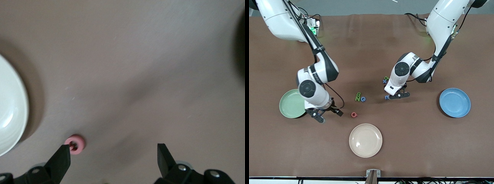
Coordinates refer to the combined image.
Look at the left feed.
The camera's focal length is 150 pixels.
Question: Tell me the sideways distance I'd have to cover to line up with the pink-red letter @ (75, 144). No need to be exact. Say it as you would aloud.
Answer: Left: seventy-five millimetres

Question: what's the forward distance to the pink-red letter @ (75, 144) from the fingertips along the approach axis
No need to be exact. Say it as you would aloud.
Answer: Ninety-seven millimetres

